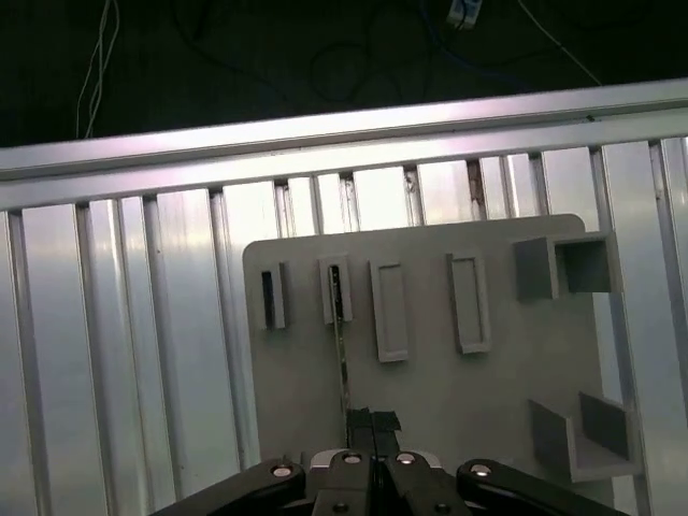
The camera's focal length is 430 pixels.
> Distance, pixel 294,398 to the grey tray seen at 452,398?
0.093 meters
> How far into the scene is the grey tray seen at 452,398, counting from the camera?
0.250 meters
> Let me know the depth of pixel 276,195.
0.264 meters
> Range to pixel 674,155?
0.270 meters
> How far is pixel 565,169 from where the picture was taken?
0.266 meters
